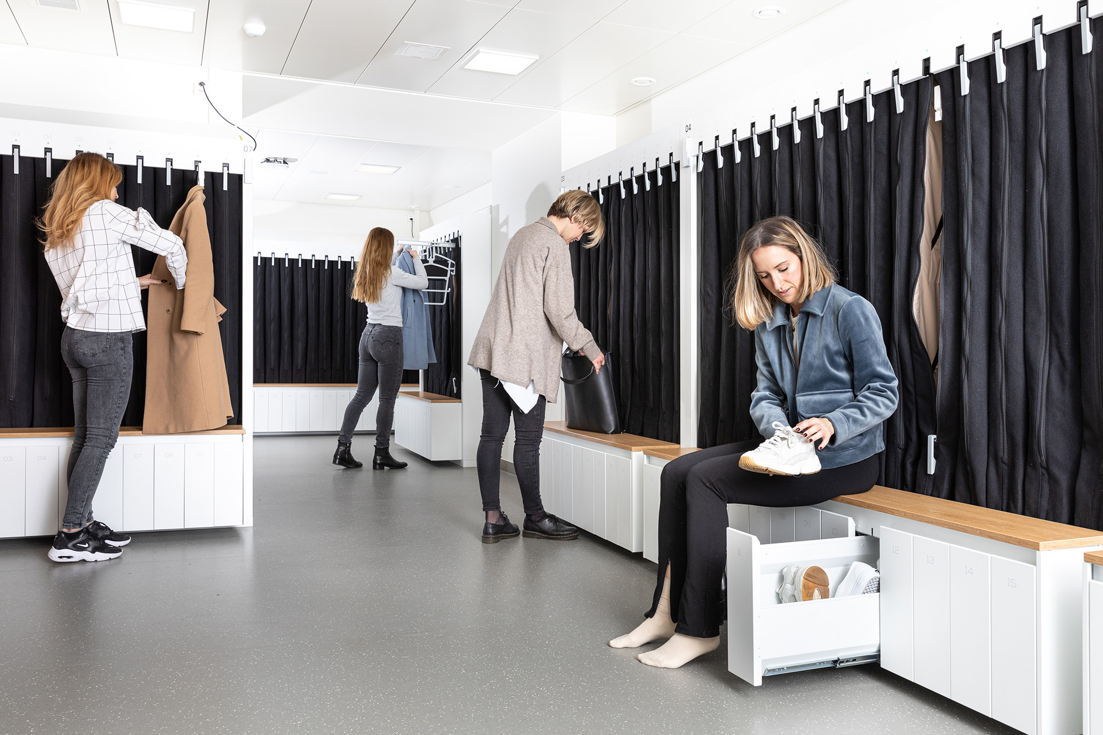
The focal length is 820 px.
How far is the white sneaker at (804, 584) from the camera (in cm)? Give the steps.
Edge pixels: (777, 589), (830, 589)
Physical size parallel to the image plane ≈ 13.5 cm
Size in pixels = 830 − 777 = 53 px
Distance = focal length × physical size / size in pixels = 820 × 13.5 / 53 = 208.9 cm
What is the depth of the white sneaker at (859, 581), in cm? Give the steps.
Edge pixels: (836, 590), (878, 590)
Physical size parallel to the image plane ≈ 11.1 cm
Size in pixels = 878 − 836 = 42 px
Distance = focal length × physical size / size in pixels = 820 × 11.1 / 42 = 216.7 cm
